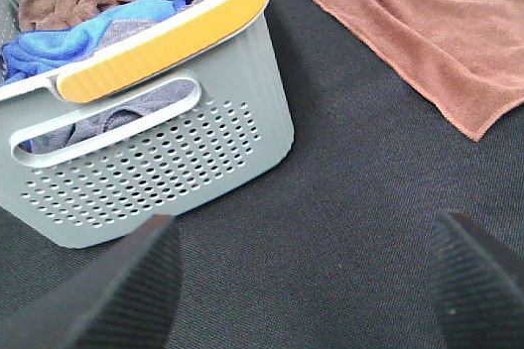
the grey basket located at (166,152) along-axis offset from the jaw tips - 22.9 cm
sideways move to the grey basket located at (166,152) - left: 9.7 cm
